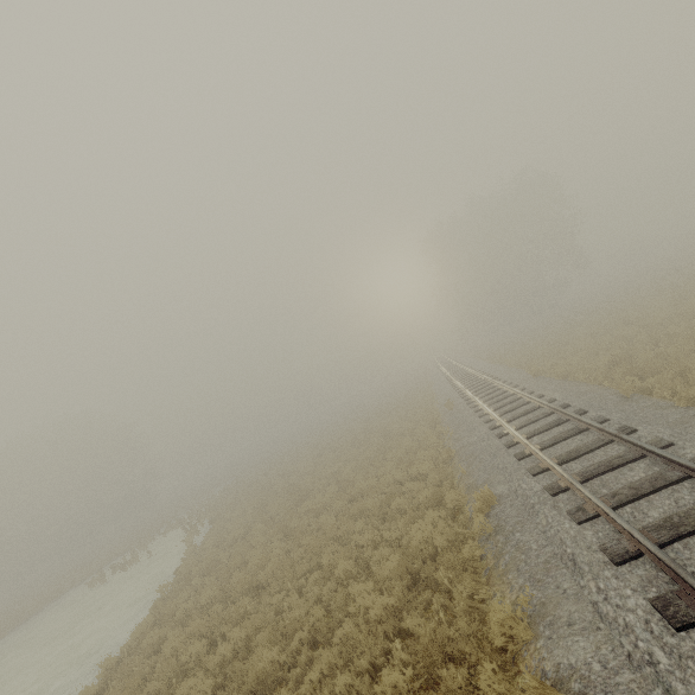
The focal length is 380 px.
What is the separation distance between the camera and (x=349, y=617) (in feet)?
26.9

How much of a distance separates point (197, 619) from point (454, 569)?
25.4 feet

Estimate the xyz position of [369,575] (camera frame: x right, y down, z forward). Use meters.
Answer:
(0.58, 5.78, 9.60)

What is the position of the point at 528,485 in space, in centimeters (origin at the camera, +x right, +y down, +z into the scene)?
(413, 314, 853)

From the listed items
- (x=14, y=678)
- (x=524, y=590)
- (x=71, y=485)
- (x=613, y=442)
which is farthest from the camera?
(x=71, y=485)

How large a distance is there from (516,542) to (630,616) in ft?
8.72

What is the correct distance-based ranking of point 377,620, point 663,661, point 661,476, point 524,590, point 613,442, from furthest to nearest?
point 613,442
point 377,620
point 661,476
point 524,590
point 663,661

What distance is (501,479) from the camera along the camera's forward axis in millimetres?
9819

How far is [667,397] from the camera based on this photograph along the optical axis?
10.2 meters

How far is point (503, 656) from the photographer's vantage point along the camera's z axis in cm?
506

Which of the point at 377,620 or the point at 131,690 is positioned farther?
the point at 131,690

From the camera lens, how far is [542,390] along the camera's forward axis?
1534 cm

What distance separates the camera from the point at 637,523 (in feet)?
18.8

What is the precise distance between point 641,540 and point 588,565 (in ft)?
2.73

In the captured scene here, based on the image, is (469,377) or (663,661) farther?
(469,377)

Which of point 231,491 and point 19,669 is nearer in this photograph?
point 19,669

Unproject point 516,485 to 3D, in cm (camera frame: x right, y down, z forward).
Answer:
(405, 330, 896)

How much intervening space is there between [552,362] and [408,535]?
15379mm

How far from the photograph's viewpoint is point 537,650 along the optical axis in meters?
4.85
